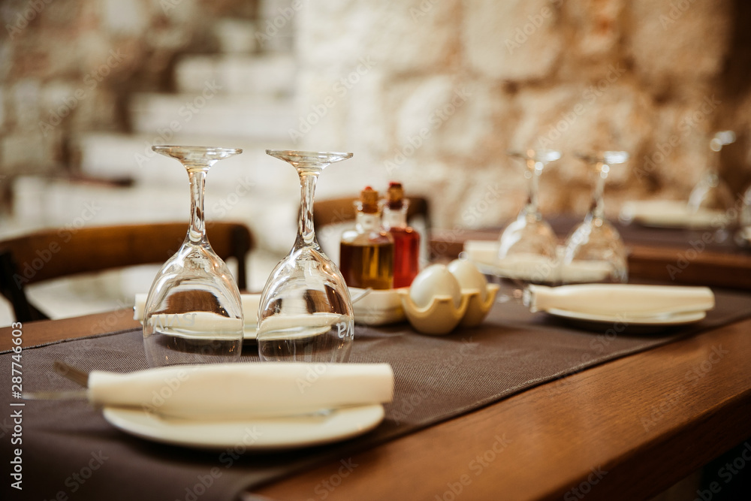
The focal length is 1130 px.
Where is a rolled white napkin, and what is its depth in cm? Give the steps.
Position in the image: (243, 389)
Edge pixels: (88, 393), (392, 384)
Span in pixels = √((392 - 88)² + (393 - 384)²) = 304 px
Actual span ≈ 22.2 cm
Depth = focal length · actual span / span in pixels = 1130 · 22.2 / 304 = 82.5 cm
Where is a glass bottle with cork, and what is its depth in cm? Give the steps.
Position in the image: (367, 247)
Edge pixels: (366, 186), (368, 287)
Span in pixels = √((368 - 366)² + (287 - 186)²) = 101 px
Actual span ≈ 10.4 cm
Depth = focal length · actual span / span in pixels = 1130 · 10.4 / 101 = 116.4 cm
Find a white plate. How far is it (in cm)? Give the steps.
Position in the image: (249, 428)
Edge pixels: (114, 426), (382, 419)
Span in pixels = √((382 - 114)² + (426 - 419)²) = 268 px
Actual span ≈ 19.0 cm
Depth = focal length · actual span / span in pixels = 1130 · 19.0 / 268 = 80.1 cm
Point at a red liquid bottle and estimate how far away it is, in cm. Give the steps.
Position in the image: (401, 236)
Edge pixels: (393, 182), (408, 285)
Span in pixels = √((408 - 393)² + (285 - 182)²) = 104 px
Actual span ≈ 11.3 cm
Depth = focal length · actual span / span in pixels = 1130 · 11.3 / 104 = 122.8 cm
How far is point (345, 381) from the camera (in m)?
0.844
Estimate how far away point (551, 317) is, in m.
1.259
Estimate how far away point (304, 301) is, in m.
0.918
